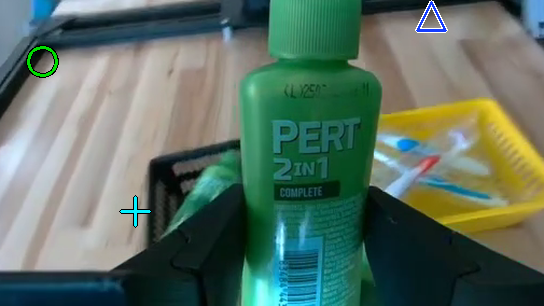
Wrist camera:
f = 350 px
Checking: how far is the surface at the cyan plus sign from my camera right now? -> approx. 356 millimetres
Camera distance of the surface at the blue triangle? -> approx. 521 millimetres
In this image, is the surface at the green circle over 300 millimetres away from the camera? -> yes
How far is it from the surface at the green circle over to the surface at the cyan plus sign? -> approx. 370 millimetres
